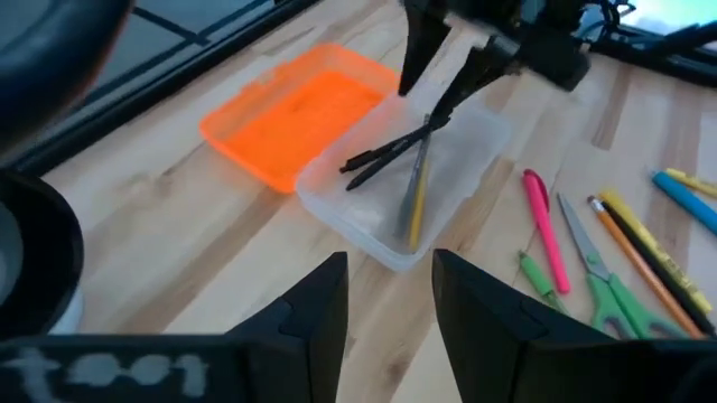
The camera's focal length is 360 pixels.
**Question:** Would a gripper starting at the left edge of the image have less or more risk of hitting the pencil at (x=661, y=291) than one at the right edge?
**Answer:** less

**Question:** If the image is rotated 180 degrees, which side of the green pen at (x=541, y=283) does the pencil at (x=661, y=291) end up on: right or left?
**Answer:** left

